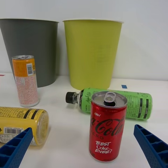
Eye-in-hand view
In this image, the depth of the red can at [108, 130] is roughly 7 in.
The camera sees the green bottle at [134, 104] at a depth of 12 in.
The estimated depth of pixel [145, 28] from the camera is 22 in.
Pixel [99, 148] appears at a camera distance of 8 in.
The distance from the camera to pixel [101, 129] is 8 in.
